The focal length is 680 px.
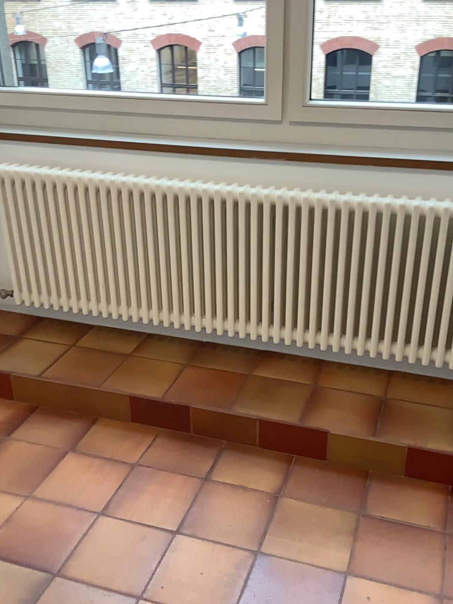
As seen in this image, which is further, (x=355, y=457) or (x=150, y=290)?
(x=150, y=290)

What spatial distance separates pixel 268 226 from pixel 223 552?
112cm

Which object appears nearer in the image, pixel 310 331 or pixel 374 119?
pixel 374 119

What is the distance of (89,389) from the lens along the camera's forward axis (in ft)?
8.32

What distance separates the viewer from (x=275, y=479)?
2220mm

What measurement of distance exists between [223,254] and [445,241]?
787mm

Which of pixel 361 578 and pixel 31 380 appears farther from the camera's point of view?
pixel 31 380

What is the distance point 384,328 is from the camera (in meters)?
2.47

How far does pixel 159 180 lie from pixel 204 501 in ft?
3.75

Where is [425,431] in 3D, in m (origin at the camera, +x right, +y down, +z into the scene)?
(0.66, 0.43, 2.24)

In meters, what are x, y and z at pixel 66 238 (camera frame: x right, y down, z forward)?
(-0.64, -0.25, 2.71)

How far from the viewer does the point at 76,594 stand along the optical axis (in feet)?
5.91

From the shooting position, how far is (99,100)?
272 cm

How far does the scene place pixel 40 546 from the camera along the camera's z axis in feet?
6.41

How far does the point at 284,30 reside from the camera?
230 centimetres

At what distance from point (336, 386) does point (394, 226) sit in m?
0.63

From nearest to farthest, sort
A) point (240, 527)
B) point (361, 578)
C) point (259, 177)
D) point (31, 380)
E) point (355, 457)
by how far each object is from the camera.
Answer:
point (361, 578), point (240, 527), point (355, 457), point (259, 177), point (31, 380)

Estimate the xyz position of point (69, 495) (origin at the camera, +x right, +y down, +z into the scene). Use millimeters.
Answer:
(-495, 612, 2157)

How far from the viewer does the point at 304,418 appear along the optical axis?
2322 millimetres

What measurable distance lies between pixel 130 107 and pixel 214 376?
110 cm

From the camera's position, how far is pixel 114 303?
110 inches

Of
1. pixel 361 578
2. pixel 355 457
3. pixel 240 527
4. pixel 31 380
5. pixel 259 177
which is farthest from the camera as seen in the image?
pixel 31 380

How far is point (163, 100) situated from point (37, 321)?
1.11m
